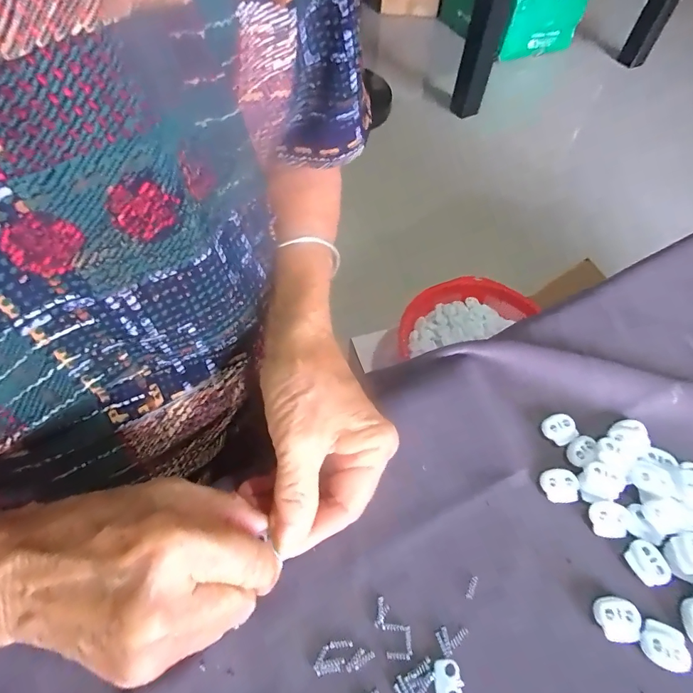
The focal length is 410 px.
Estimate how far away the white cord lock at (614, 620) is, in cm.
21.4
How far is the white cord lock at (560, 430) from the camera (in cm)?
27.2
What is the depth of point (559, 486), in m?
0.25
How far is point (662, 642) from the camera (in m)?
0.21
